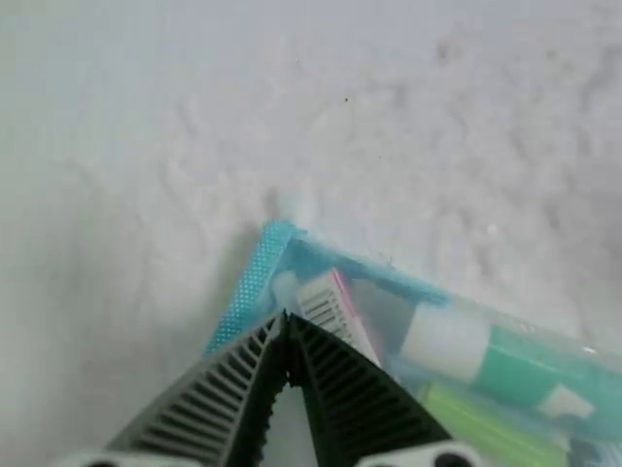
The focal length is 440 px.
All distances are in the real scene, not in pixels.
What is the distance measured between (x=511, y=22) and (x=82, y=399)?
0.696ft

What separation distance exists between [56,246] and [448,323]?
0.476ft

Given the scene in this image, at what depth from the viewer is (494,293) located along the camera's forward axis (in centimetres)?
14.6

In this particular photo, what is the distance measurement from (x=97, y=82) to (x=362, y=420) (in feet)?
0.56

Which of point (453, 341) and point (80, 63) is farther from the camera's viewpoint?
point (80, 63)

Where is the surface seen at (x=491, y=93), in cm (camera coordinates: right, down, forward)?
(7.1, -5.1, 16.7)

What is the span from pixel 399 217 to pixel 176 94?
0.10 meters

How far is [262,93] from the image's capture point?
174 mm

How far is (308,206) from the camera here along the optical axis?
6.49 inches

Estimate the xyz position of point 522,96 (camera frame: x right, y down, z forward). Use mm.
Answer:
(82, -49, 165)

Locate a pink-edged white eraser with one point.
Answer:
(331,310)

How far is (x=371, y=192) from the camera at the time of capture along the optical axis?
0.16 m

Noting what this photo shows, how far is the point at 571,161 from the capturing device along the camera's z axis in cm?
15.9

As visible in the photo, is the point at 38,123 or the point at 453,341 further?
the point at 38,123

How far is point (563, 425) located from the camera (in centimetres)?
12.7

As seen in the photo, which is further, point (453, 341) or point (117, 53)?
point (117, 53)

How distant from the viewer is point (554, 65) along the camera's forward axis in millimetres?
167

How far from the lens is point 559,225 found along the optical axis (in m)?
0.15
